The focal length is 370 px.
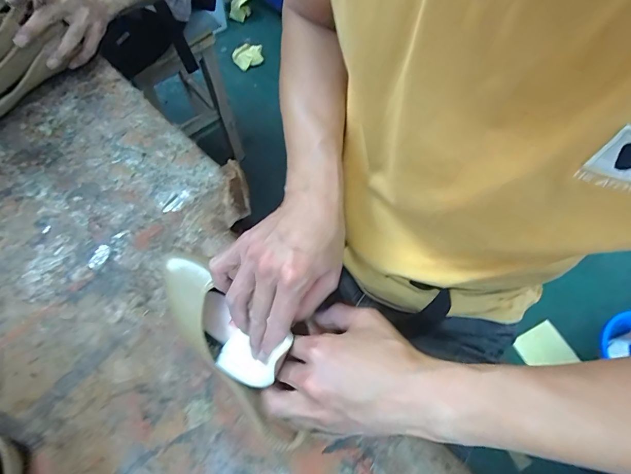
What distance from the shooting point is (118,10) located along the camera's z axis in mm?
596

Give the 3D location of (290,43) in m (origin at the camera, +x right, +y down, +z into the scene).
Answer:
(-0.027, -0.208, 0.394)

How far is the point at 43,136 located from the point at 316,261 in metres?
0.443

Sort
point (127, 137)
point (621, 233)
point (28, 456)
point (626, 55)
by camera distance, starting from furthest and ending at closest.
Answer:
1. point (127, 137)
2. point (28, 456)
3. point (621, 233)
4. point (626, 55)

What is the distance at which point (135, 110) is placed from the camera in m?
0.516

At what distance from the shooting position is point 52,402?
0.353m

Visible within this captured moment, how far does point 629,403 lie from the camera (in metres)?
0.218

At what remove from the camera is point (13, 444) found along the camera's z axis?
33.5 centimetres

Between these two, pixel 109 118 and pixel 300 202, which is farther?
pixel 109 118

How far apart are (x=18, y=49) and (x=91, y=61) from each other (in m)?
0.096

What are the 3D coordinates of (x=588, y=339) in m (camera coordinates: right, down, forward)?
(0.778, 0.293, 1.049)

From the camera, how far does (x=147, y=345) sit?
0.380 meters

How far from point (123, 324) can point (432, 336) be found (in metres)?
0.357

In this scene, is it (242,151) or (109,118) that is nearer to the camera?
(109,118)

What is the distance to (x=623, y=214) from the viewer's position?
0.232 metres

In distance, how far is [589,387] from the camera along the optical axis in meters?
0.233

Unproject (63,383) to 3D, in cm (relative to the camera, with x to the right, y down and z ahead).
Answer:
(-24.7, 14.3, 36.1)

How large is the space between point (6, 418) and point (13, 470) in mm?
51

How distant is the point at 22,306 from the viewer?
1.262 ft

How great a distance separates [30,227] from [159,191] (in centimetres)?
15.3

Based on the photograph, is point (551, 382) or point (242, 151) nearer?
point (551, 382)

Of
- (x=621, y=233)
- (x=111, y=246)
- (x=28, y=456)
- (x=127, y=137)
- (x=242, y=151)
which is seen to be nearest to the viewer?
(x=621, y=233)

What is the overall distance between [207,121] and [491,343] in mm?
1006
